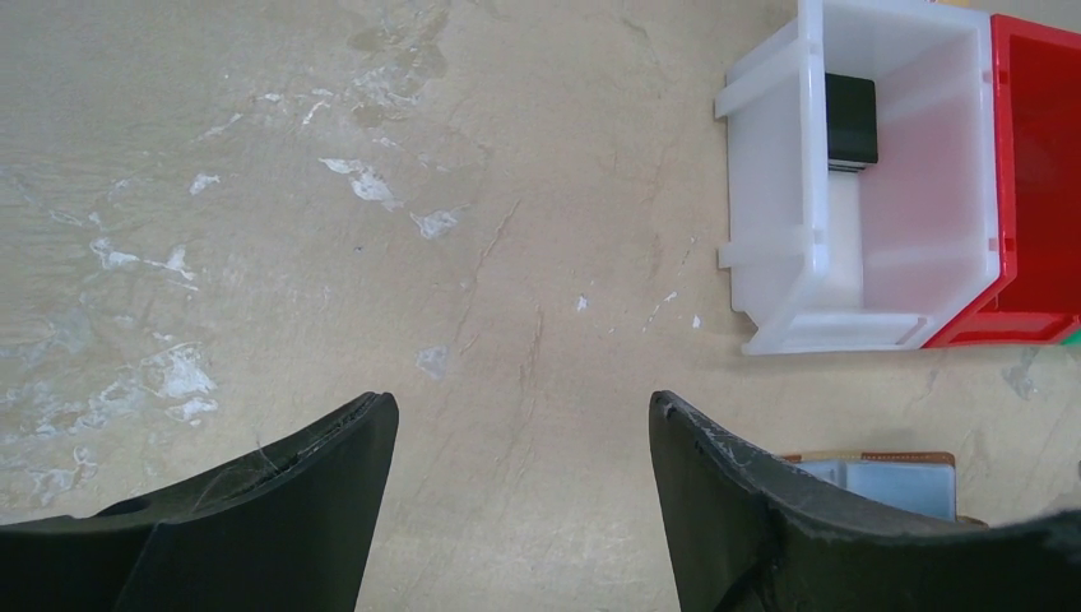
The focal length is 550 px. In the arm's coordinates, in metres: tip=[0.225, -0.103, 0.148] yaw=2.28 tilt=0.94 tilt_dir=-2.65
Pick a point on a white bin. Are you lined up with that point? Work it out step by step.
White bin: pixel (861, 251)
Spot straight below the gripper: (454, 380)
Offset right in the image ~ 0.261 m
Offset up in the image ~ 0.080 m
Image right, in the arm's axes = (cos(yaw), sin(yaw)) = (cos(2.28), sin(2.28)) = (-0.651, 0.759)
Image up, in the arm's axes = (-sin(yaw), cos(yaw)) = (-0.759, -0.651)
Move = offset right * image right + offset up * image up = 0.261 * (-0.651, 0.759) + 0.080 * (-0.759, -0.651) = (-0.231, 0.146) m
Target = tip + move = (0.225, -0.103) + (-0.231, 0.146) = (-0.006, 0.043) m
Length of the move = sqrt((-0.231)**2 + 0.146**2) = 0.273 m
Lined up (within 0.02 m)? 0.273 >= 0.02, so no
